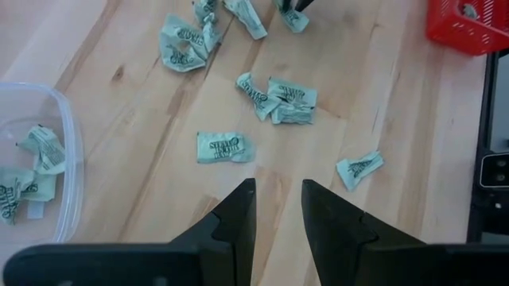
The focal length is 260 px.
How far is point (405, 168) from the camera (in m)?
0.315
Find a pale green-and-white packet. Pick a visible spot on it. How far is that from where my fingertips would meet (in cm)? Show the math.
Where the fingertips would meet: pixel (280, 190), depth ≈ 11.0 cm
Pale green-and-white packet: pixel (266, 102), depth ≈ 28.4 cm
Ahead = object depth - fingertip depth = 28.4 - 11.0 = 17.4 cm
Right of the fingertips ≈ 0.0 cm
Down from the fingertips ≈ -6.7 cm
Total distance = √(ahead² + right² + down²) = √(17.4² + 0.0² + (-6.7)²) = 18.6 cm
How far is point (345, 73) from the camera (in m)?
0.327
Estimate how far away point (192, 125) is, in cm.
27.3
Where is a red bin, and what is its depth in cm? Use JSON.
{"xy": [478, 36], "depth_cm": 33.6}
